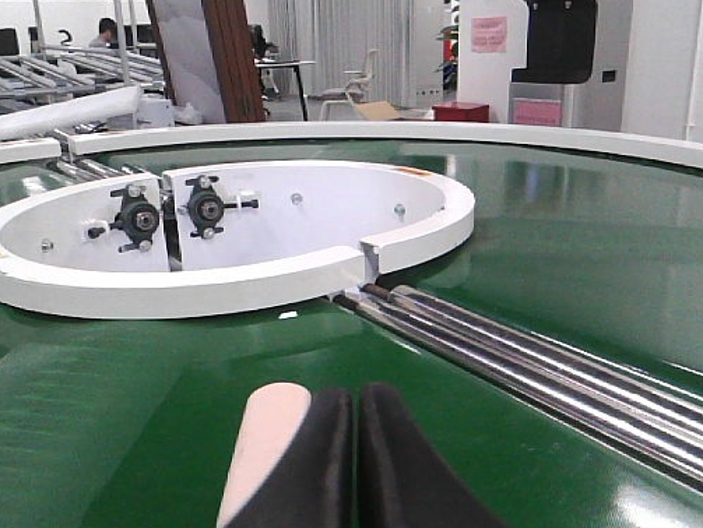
1. Distance, the spot at pixel (3, 213) to the spot at pixel (626, 398)?
A: 76.5 cm
B: 279.4 cm
C: 117.8 cm
D: 181.4 cm
A
2. hey which is further back, the spot at pixel (3, 213) or the spot at pixel (336, 267)
A: the spot at pixel (336, 267)
B: the spot at pixel (3, 213)
B
3. distance the spot at pixel (698, 56) and the spot at pixel (382, 192)
A: 525.0 cm
B: 270.4 cm
C: 1019.2 cm
D: 1978.6 cm
B
4. Please determine how far apart the spot at pixel (548, 324) and the spot at pixel (336, 267) are.
A: 3.1 cm
B: 10.9 cm
C: 20.5 cm
D: 5.8 cm
C
5. Estimate how far from the lens the spot at pixel (626, 398) is.
A: 106.2 cm
B: 49.0 cm
C: 230.5 cm
B
6. Tell me the distance from the camera to the spot at pixel (64, 190).
A: 26.9 cm
B: 99.9 cm
C: 64.5 cm
D: 41.7 cm
B
7. How much depth separates the spot at pixel (548, 324) from the spot at pixel (382, 192)?
A: 48.7 cm
B: 27.5 cm
A
8. For this image, determine the depth of the spot at pixel (698, 56).
A: 496.9 cm
B: 317.4 cm
C: 202.8 cm
B
